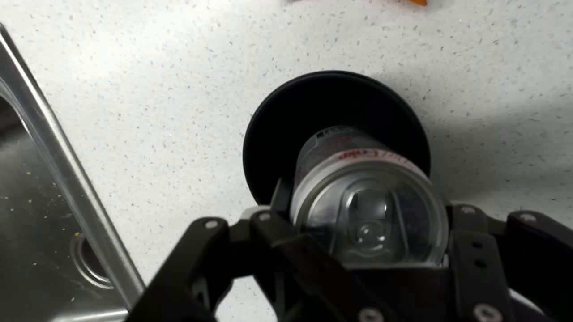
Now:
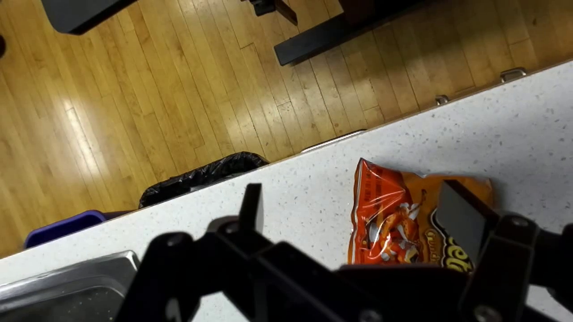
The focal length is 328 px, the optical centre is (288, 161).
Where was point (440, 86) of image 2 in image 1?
out of view
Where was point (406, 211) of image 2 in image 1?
out of view
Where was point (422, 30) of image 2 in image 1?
out of view
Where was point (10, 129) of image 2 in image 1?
out of view
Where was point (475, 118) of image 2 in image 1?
out of view
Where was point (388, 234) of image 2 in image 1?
out of view
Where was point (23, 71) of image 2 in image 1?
out of view
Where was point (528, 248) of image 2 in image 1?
on the gripper
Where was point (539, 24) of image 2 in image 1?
out of view
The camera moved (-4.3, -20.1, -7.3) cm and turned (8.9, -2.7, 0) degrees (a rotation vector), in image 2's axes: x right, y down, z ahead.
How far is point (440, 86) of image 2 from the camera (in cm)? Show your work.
Match in image 1: out of view, so can't triangulate
Depth ≈ 109.2 cm
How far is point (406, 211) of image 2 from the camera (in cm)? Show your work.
Match in image 1: out of view, so can't triangulate
Depth ≈ 27.5 cm
